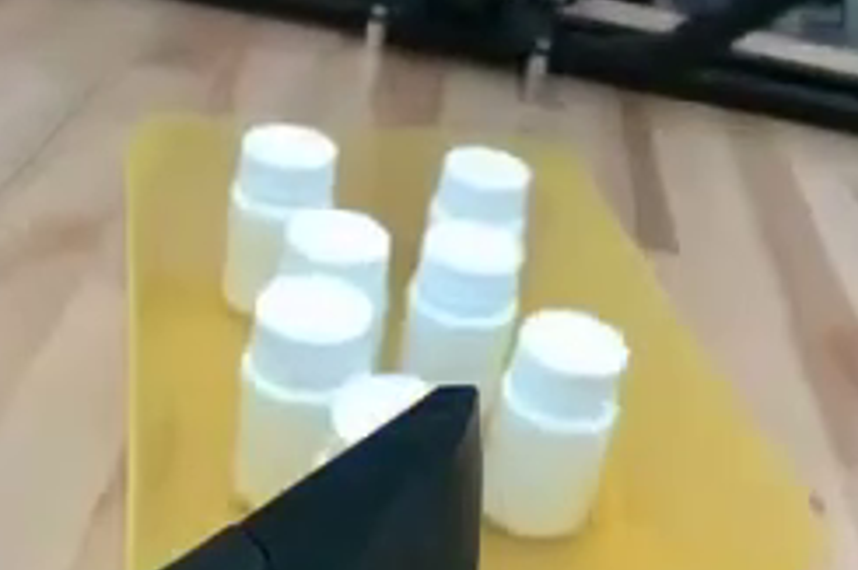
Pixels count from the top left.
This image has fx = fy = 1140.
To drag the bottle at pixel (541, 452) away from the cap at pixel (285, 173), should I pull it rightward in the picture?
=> yes
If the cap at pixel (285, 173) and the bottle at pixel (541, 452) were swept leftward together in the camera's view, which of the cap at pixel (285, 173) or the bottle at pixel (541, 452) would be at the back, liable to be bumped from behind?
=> the bottle
